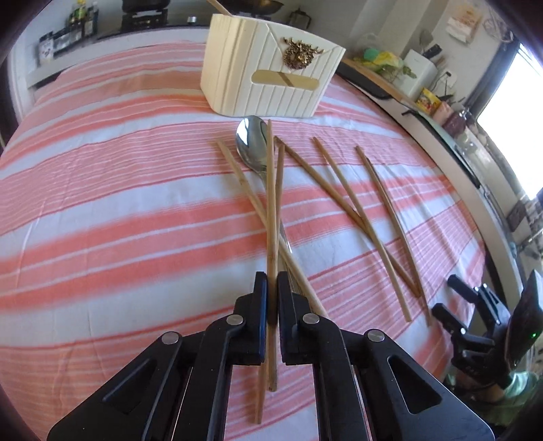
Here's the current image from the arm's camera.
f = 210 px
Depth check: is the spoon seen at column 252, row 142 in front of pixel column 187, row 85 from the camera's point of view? yes
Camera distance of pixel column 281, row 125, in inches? 9.7 in
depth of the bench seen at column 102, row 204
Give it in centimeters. 12.5 cm
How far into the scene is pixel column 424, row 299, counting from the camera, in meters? 0.165 m
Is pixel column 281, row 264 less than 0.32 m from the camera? yes
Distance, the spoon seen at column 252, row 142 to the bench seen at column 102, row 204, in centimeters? 14.5 cm
